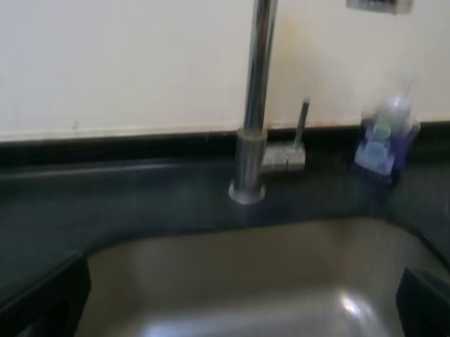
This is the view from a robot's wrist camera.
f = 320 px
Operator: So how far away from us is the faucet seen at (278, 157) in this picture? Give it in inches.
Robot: 15.8
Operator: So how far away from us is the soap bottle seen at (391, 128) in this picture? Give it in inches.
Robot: 17.1
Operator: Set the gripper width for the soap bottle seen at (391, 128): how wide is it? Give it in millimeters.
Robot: 72
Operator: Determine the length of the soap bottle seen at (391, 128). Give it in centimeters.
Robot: 14.0
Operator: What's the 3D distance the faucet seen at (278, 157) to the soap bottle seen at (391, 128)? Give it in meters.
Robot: 0.167
